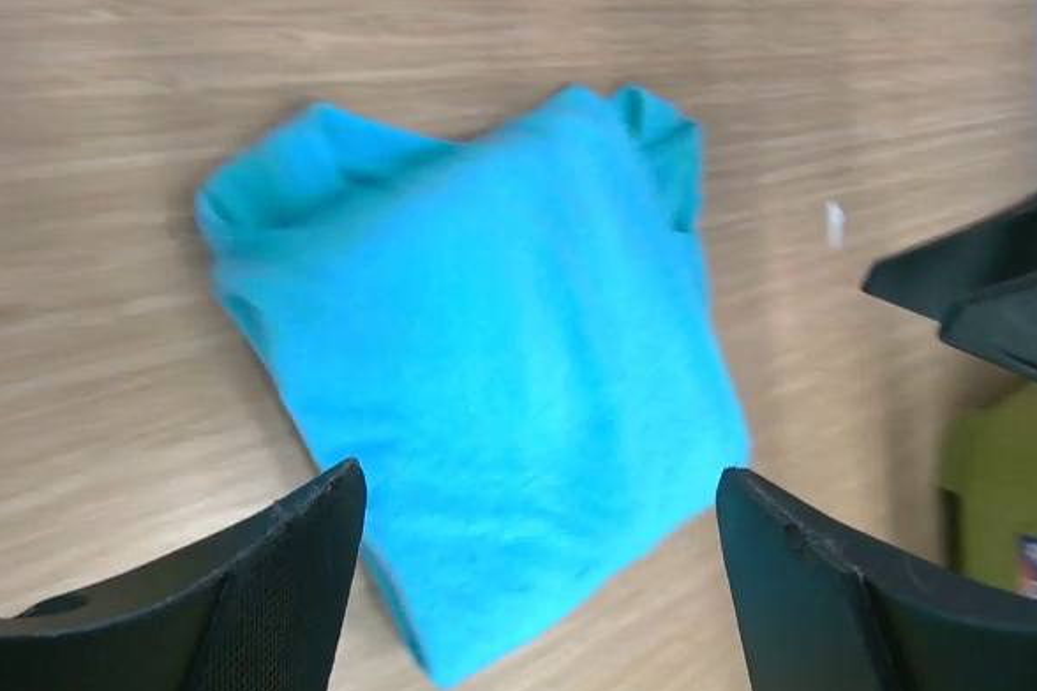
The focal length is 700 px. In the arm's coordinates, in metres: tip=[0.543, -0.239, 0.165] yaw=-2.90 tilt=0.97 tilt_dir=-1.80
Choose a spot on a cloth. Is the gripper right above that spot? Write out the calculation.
Cloth: at (473, 316)
Spot straight below the gripper: (372, 432)
Gap right in the picture ≈ 0.037 m
Gap up in the picture ≈ 0.042 m
Picture right, in the arm's axes = (cos(yaw), sin(yaw)) = (cos(-2.90), sin(-2.90)) = (-0.971, -0.239)
Picture up, in the arm's axes = (-sin(yaw), cos(yaw)) = (0.239, -0.971)
Move = gap right × picture right + gap up × picture up = 0.037 × (-0.971, -0.239) + 0.042 × (0.239, -0.971) = (-0.026, -0.050) m
Target = tip + move = (0.543, -0.239) + (-0.026, -0.050) = (0.517, -0.289) m
Distance to move = √((-0.026)² + (-0.050)²) = 0.056 m
Lined up (within 0.02 m)? 0.056 ≥ 0.02, so no
